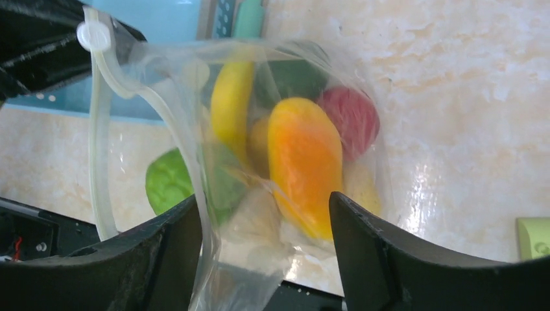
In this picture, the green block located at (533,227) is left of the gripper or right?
right
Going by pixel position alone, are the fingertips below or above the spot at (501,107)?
below
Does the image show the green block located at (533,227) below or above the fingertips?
below
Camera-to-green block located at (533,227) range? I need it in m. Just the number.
0.257
